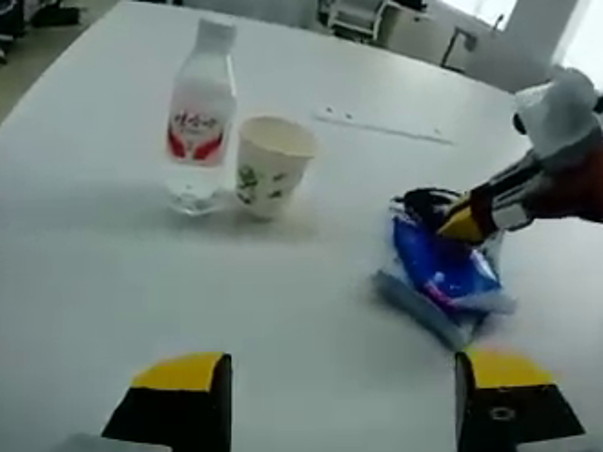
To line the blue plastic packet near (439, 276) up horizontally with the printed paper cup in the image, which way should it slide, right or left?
Left.

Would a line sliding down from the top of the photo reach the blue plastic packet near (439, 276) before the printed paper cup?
No.

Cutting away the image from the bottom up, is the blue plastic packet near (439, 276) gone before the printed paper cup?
Yes.

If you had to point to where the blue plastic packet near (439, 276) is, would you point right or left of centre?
Right.

